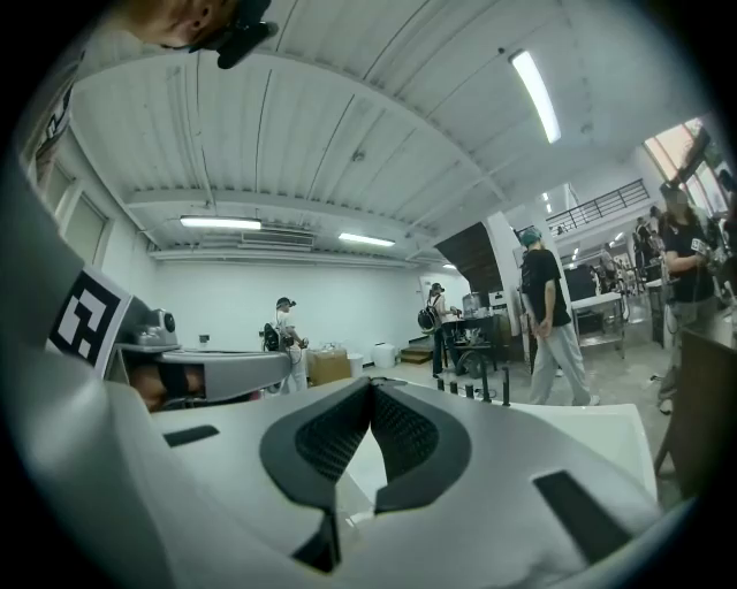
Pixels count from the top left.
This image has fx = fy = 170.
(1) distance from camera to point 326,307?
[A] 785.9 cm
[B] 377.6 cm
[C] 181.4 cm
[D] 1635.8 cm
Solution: B
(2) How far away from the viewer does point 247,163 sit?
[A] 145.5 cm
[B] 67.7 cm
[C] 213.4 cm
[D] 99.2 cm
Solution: A
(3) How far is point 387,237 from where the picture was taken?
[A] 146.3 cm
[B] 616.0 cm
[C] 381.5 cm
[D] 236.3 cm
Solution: C
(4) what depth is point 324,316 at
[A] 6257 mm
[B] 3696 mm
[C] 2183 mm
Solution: B
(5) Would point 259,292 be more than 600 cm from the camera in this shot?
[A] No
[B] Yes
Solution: A
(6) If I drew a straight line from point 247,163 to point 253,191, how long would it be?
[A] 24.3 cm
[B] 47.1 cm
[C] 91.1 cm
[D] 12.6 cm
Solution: B
